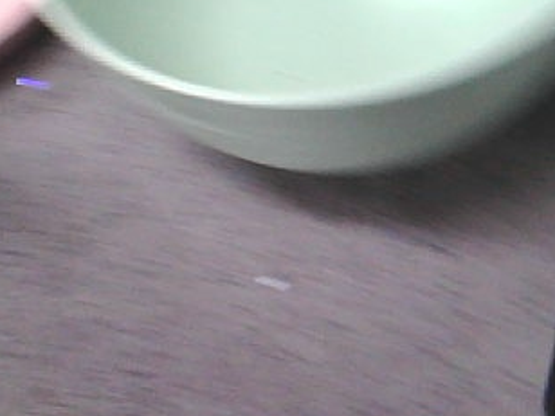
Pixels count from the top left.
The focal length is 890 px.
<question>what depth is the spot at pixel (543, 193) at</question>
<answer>30.6 cm</answer>
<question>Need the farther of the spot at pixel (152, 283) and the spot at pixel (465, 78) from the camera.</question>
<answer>the spot at pixel (152, 283)</answer>
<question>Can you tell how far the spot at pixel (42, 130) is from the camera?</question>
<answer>35.3 cm</answer>
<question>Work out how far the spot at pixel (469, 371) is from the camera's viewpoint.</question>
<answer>28.1 cm</answer>
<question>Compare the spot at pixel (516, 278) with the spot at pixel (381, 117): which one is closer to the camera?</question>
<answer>the spot at pixel (381, 117)</answer>
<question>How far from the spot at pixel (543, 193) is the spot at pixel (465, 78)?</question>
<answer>9.7 cm</answer>
